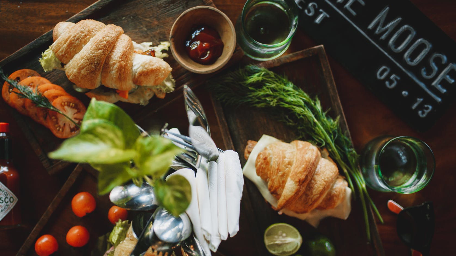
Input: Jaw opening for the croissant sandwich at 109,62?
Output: About 0.092 m
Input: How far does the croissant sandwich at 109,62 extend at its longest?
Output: About 0.157 m
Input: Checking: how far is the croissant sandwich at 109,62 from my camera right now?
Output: About 0.441 m
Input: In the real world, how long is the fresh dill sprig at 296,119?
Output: About 0.293 m
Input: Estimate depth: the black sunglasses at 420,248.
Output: About 0.523 m
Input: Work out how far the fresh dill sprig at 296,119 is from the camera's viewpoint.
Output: About 0.518 m
